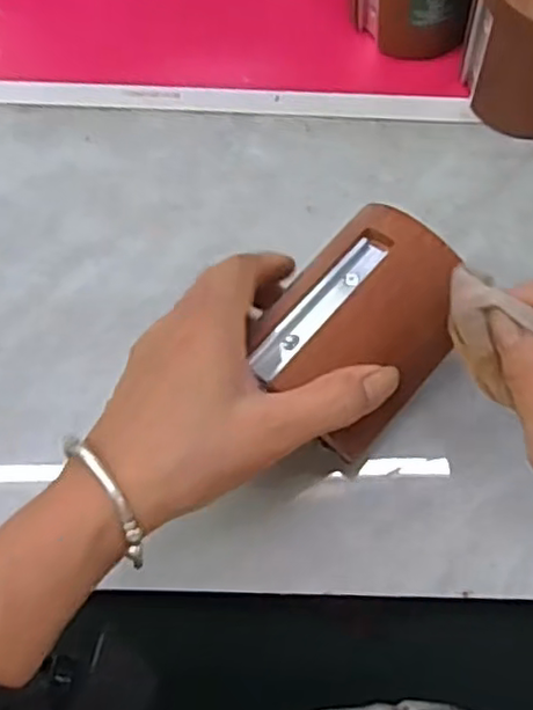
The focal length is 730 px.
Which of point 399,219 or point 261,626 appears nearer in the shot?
point 399,219

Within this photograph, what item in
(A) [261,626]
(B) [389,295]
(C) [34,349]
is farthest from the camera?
(A) [261,626]

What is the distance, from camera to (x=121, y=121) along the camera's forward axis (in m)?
0.44

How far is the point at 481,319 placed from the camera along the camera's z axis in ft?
0.92

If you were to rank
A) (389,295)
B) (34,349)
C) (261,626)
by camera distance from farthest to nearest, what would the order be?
1. (261,626)
2. (34,349)
3. (389,295)

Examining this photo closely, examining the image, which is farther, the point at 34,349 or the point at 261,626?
the point at 261,626

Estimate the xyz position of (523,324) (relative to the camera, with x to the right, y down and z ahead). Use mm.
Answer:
(98, -11, 267)

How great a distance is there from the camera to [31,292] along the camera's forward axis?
1.382 ft

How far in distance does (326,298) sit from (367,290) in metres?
0.02

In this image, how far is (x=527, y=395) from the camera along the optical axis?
0.27m

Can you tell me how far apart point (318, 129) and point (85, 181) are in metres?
0.14

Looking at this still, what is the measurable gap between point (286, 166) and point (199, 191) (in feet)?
0.17

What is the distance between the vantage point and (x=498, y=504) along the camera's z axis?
36.4 cm

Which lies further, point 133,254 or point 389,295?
point 133,254

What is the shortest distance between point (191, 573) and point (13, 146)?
0.861 ft

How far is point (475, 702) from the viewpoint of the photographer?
0.45 m

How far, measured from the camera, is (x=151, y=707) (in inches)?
17.41

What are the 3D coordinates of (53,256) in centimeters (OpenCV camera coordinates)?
(-11.4, -5.5, 42.4)

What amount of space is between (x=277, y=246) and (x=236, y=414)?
0.495 ft

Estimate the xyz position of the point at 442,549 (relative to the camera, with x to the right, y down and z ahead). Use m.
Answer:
(0.090, 0.098, 0.361)

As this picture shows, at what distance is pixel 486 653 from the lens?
17.82 inches

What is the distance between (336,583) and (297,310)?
139 mm

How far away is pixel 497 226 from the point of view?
400mm
